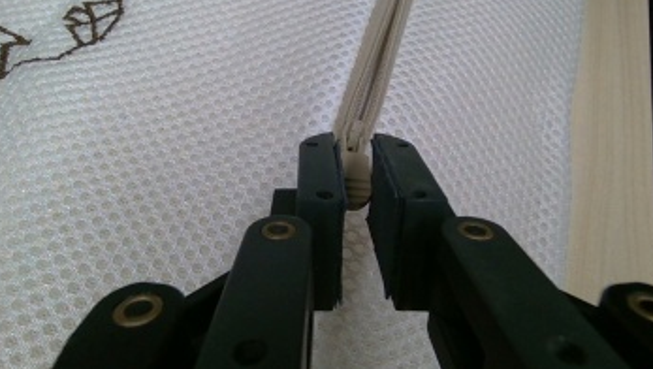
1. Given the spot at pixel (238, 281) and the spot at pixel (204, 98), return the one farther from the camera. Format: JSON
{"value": "spot at pixel (204, 98)"}
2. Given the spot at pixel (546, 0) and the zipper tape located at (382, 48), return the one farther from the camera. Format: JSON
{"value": "spot at pixel (546, 0)"}
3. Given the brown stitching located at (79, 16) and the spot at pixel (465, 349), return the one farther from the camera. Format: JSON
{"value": "brown stitching located at (79, 16)"}
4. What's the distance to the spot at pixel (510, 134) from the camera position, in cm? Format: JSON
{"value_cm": 15.3}
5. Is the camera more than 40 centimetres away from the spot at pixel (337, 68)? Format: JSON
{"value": false}
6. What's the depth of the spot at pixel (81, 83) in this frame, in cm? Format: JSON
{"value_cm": 13.6}
